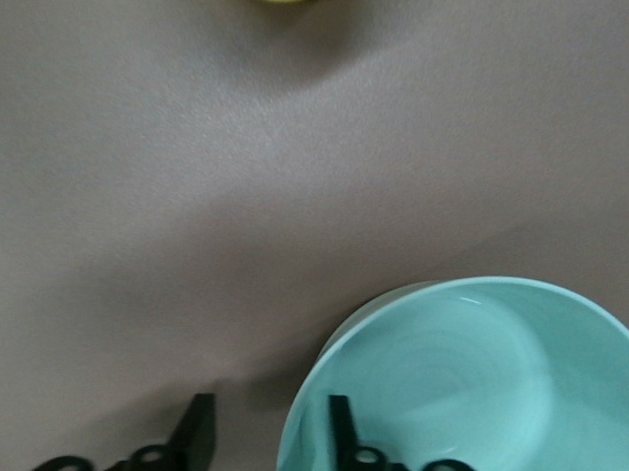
the surface at [88, 78] depth:
5.7 in
depth to the bowl seen at [500, 397]:
6.6 in
camera depth of the surface at [534, 433]:
6.6 in
the surface at [227, 133] z distance from camera:
5.9 in
the surface at [447, 178] → the bowl seen at [500, 397] length:
3.4 in
the surface at [447, 178] range from camera:
6.2 in
camera-to-surface at [164, 44] distance:
5.7 in
